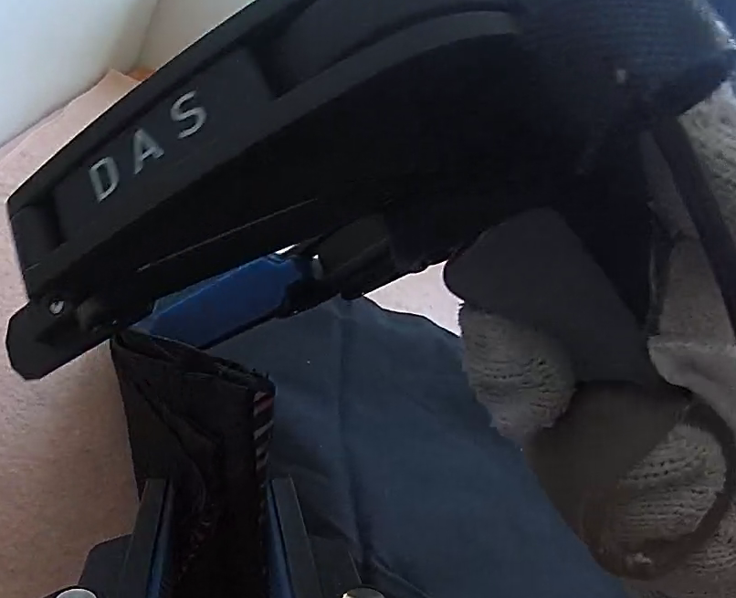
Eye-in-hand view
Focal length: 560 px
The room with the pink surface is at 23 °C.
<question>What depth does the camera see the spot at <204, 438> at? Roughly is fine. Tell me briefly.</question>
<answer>Close to 0.11 m.</answer>
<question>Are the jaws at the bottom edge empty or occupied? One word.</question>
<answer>Occupied</answer>
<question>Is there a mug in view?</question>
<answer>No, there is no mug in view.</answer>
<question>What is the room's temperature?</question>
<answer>23 °C</answer>
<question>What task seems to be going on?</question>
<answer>Handling dark fabric with grippers</answer>
